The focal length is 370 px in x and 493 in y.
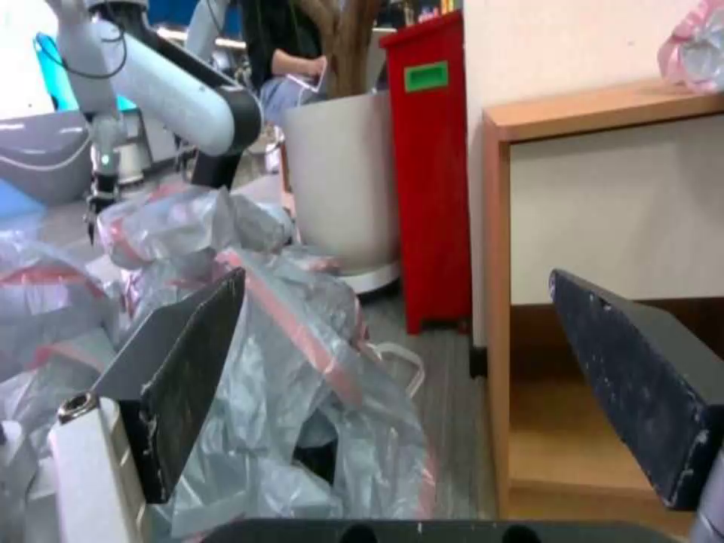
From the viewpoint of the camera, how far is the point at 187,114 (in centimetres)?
109.0

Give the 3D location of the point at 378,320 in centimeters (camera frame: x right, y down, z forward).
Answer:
(4.1, 11.1, 110.3)

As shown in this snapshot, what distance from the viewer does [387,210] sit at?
110.8 centimetres

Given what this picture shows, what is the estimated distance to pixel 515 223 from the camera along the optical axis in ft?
1.43

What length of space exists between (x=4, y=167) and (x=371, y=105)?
13.900 ft

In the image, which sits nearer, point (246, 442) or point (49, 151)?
point (246, 442)

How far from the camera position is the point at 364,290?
3.833ft

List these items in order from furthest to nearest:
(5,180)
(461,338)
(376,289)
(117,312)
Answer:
1. (5,180)
2. (376,289)
3. (461,338)
4. (117,312)

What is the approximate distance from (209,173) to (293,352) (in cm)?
78.7

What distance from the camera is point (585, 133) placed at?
388mm

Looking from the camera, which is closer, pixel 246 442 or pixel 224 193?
pixel 246 442

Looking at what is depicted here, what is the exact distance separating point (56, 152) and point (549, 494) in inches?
191.02

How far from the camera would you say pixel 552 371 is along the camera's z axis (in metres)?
0.70

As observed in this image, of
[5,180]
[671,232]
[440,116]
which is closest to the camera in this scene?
[671,232]

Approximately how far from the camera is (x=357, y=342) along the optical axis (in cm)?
81.4

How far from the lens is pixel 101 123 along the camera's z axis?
3.636 ft

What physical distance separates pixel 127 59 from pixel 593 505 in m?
1.34

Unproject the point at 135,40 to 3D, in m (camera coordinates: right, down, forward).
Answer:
(-0.676, -0.509, 1.069)

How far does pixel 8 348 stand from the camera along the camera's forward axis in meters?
0.56

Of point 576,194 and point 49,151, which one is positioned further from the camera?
point 49,151

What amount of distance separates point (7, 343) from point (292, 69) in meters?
1.45

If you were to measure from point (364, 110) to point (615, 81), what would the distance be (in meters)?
0.57

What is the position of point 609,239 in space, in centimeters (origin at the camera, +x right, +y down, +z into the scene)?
(27.4, -2.7, 41.2)
